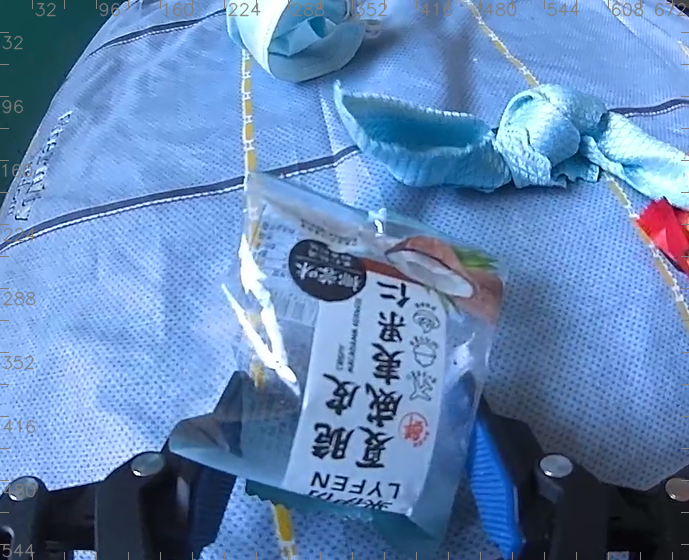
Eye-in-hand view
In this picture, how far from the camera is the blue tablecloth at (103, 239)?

roughly 17.2cm

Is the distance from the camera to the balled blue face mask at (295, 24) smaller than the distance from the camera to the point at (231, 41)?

yes

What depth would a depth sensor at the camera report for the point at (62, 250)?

roughly 17.2cm

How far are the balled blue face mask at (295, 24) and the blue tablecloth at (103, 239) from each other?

roughly 13.3cm

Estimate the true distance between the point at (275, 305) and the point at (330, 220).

roughly 2.5cm

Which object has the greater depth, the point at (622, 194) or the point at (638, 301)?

the point at (622, 194)

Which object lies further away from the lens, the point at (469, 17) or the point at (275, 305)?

the point at (469, 17)

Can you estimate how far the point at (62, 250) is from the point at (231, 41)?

roughly 16.4cm

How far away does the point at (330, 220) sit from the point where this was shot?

roughly 10.5cm

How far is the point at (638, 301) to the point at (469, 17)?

roughly 20.7cm

